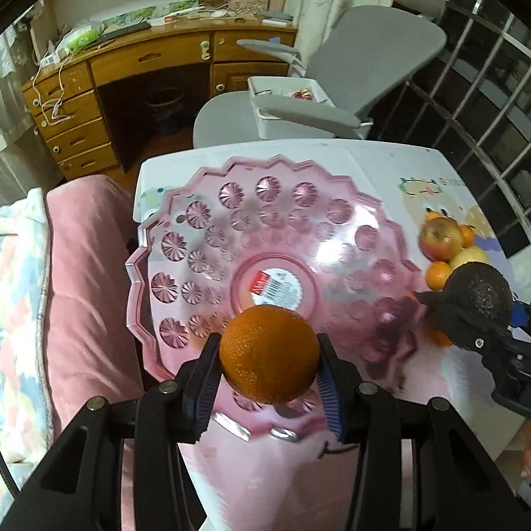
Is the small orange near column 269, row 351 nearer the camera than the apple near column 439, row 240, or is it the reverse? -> The small orange is closest.
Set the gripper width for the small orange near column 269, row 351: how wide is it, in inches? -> About 1.6 inches, judging by the image.
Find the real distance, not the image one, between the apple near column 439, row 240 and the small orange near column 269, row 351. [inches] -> The distance is about 12.2 inches.
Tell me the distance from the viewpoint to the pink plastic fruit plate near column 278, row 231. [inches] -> Estimated at 11.3 inches.
